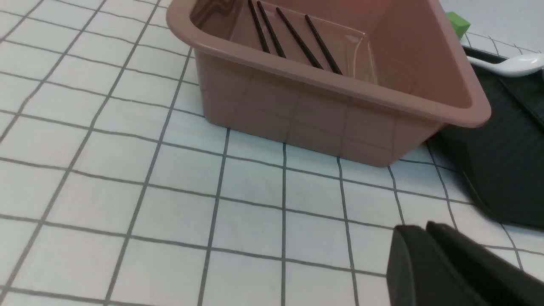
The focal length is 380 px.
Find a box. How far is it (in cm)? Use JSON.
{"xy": [322, 110], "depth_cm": 27.2}
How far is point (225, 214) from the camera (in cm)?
25.7
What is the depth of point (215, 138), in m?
0.30
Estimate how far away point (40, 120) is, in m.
0.27
